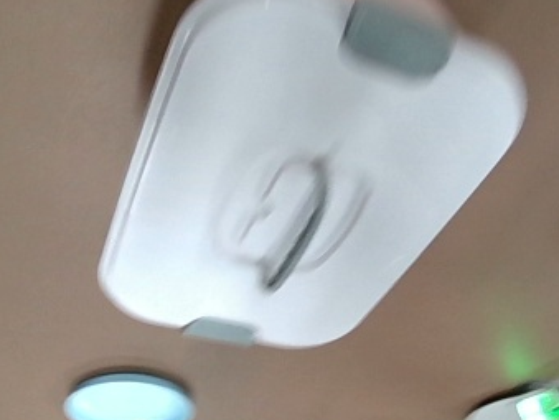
So how far away from us is the spot at 101,81 in this picture? I need it in centimeters. Roughly is fine. Return JSON.
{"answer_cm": 56}
Which is nearer to us in this shot, the spot at 540,317 or the spot at 253,297? Return JSON.
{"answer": "spot at 253,297"}
Determine whether the spot at 482,402 is positioned at a distance of less than 200 centimeters from the camera. Return JSON.
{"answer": true}
Is it the case that the spot at 454,231 is closer to the camera than the spot at 274,53? Return JSON.
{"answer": false}
Tell me if the spot at 427,369 is beyond 60 centimeters from the camera. Return JSON.
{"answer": true}
Between the spot at 540,317 and the spot at 454,231, how far is it? I need it in centimeters. Roughly is fine. Return JSON.
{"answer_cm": 24}
Checking: how far is the spot at 482,402 from the spot at 274,53? I need it in centimeters. Roughly is fine. Return JSON.
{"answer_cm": 85}
